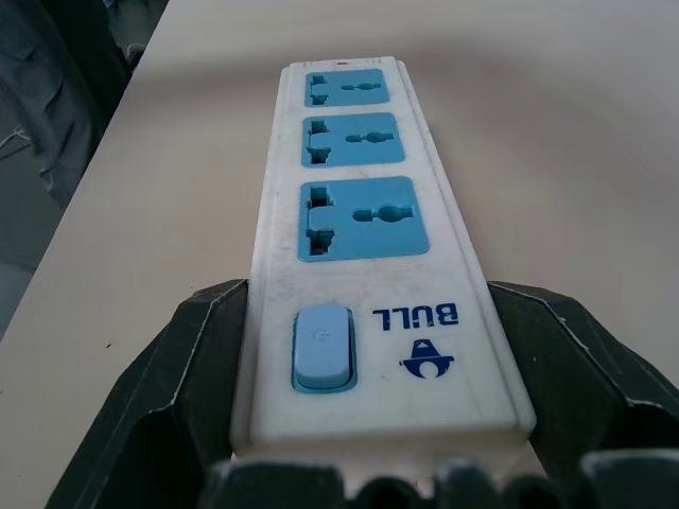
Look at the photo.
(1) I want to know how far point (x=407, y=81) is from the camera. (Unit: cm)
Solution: 16.8 cm
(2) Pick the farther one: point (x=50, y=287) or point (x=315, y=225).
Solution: Point (x=50, y=287)
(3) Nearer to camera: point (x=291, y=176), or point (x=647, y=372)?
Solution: Point (x=647, y=372)
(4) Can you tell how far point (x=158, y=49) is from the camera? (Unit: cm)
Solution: 30.4 cm
